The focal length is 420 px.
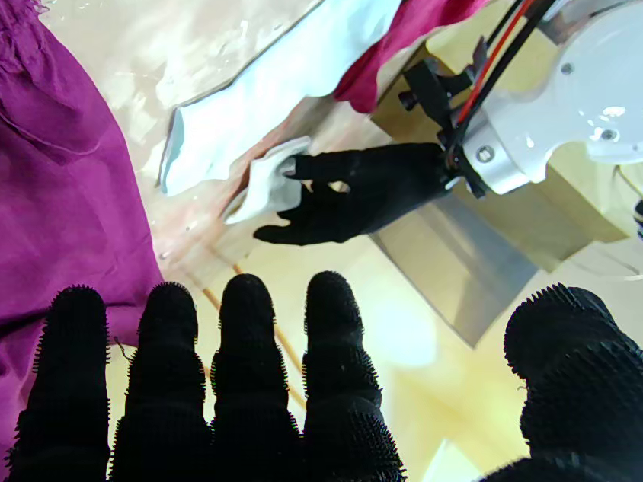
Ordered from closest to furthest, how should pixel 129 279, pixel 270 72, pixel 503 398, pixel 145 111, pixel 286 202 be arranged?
pixel 145 111, pixel 270 72, pixel 129 279, pixel 286 202, pixel 503 398

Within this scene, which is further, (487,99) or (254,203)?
(254,203)

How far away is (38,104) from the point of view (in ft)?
0.33

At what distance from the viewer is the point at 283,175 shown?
1.205ft

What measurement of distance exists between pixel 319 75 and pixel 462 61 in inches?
9.79

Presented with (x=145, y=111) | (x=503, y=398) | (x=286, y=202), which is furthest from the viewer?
(x=503, y=398)

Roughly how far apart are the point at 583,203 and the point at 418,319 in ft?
1.28

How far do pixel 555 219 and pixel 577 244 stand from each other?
0.119 ft

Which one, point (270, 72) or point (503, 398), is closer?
point (270, 72)

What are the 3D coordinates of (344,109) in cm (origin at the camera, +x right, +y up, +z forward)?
(2.0, 12.3, 39.7)

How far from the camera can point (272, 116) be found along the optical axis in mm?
267

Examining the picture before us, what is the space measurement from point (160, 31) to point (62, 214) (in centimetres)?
8.2

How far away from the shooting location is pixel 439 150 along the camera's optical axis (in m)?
0.35

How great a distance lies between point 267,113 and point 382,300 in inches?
21.81

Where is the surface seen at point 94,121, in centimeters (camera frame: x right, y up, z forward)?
(-7.0, 3.7, 12.0)

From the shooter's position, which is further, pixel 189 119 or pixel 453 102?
pixel 453 102

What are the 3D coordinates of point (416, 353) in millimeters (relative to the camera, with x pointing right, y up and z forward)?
(159, -195, 755)

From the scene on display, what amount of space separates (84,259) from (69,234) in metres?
0.04

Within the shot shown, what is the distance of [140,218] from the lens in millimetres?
230

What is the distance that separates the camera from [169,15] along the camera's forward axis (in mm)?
133

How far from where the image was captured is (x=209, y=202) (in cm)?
30.9

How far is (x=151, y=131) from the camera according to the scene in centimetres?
17.6

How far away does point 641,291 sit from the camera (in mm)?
1039
